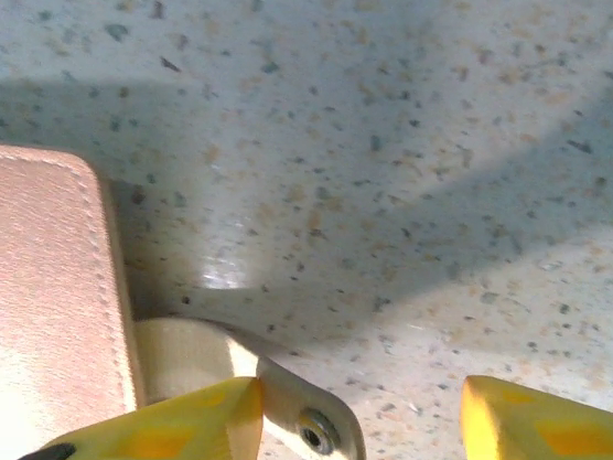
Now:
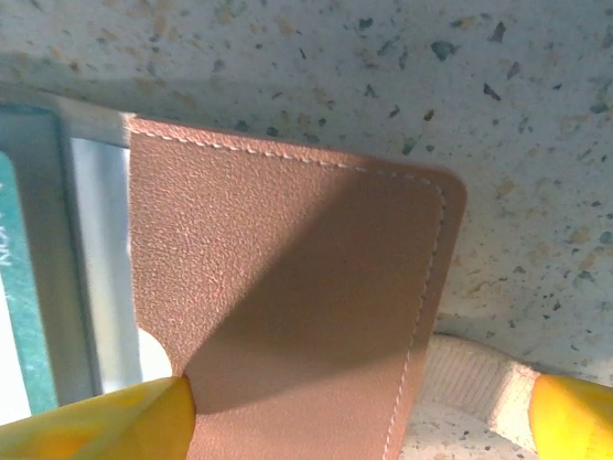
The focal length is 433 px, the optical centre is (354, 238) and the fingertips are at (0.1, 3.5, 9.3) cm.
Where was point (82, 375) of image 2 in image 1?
out of view
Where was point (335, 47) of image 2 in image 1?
[27, 40]
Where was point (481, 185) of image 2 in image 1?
[188, 153]
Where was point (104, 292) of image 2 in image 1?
out of view
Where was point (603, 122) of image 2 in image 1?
[278, 81]
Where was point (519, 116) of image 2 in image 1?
[201, 84]
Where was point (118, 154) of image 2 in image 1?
out of view
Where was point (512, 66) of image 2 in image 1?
[179, 39]
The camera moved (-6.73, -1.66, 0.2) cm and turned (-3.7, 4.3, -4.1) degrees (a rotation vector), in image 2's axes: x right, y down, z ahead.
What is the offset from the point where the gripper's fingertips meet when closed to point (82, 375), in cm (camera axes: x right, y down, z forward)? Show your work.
In image 1: out of view, so can't triangulate
Estimated depth ≈ 9.7 cm
Right of the camera = (x - centre x) × depth / focal length = (82 - 354) × 9.7 / 433 = -6.1 cm
Down from the camera = (y - centre y) × depth / focal length = (375 - 238) × 9.7 / 433 = 3.1 cm
Offset = (right, down, depth) - fingertips = (-6.1, 3.1, 9.7) - (0.1, 3.5, 9.3) = (-6.2, -0.4, 0.4) cm
If I closed now, would that point be between the fingertips? no
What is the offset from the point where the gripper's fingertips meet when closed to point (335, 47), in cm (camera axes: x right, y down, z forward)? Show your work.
In image 1: (27, 40)
Lens distortion: small
Corrected for the turn = (27, 40) rotated by (3.7, -4.3, 4.1) degrees = (-22, -36)
Disparity in x = -22 - 335 = -357 px
Pixels from centre = -22 - 354 = -376 px
Depth = (focal length × move right - pixels from centre × move ahead) / disparity = (433 × (-6.73) - (-376) × 0.2) / (-357) = (-2914.09 - (-75.2)) / (-357) = -2838.89 / (-357) = 8.0 cm
Right of the camera = (x - centre x) × depth / focal length = (335 - 354) × 8.0 / 433 = -0.4 cm
Down from the camera = (y - centre y) × depth / focal length = (47 - 238) × 8.0 / 433 = -3.5 cm
Offset = (right, down, depth) - fingertips = (-0.4, -3.5, 8.0) - (0.1, 3.5, 9.3) = (-0.5, -7.0, -1.3) cm
If I closed now, would that point be between the fingertips? no
